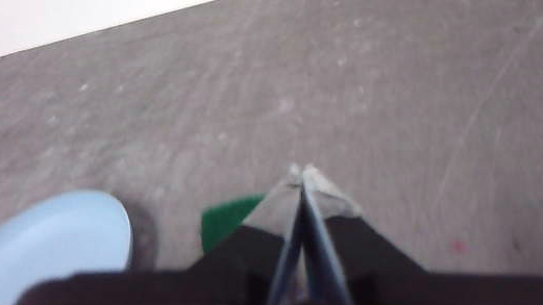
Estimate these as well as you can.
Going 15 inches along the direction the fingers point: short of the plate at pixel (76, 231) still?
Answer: No.
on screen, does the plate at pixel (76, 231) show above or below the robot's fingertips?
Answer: Below.
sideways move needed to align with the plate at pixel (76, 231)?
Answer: 8.6 inches left.
